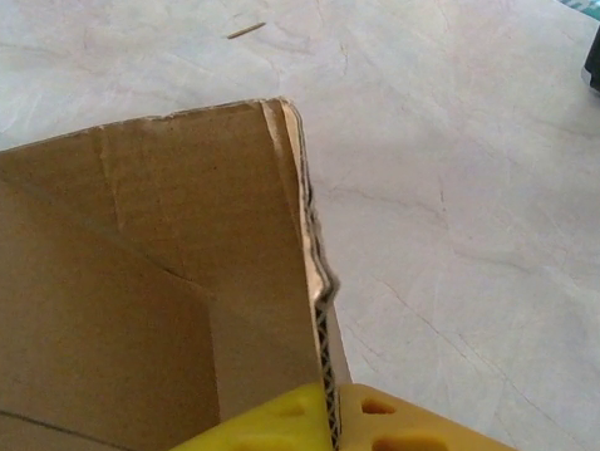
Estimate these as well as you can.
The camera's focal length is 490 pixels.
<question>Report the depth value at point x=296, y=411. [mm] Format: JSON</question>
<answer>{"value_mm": 80}</answer>
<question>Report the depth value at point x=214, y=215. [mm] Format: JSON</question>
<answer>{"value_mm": 109}</answer>
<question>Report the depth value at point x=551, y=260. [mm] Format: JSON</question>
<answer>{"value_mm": 258}</answer>
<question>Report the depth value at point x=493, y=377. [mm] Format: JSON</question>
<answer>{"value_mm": 219}</answer>
